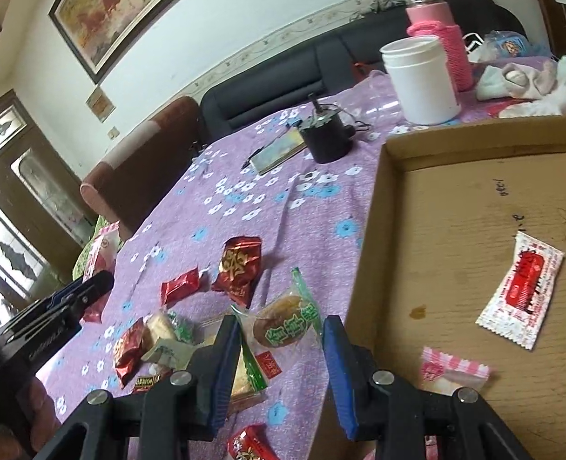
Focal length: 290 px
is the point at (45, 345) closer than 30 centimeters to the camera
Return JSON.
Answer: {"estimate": true}
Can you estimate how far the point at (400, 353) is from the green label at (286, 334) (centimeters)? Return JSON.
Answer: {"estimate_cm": 8.1}
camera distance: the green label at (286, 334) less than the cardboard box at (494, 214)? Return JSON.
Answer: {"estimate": true}
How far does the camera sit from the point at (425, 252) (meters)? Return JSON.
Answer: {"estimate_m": 0.191}
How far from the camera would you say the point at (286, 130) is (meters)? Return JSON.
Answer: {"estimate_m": 0.551}
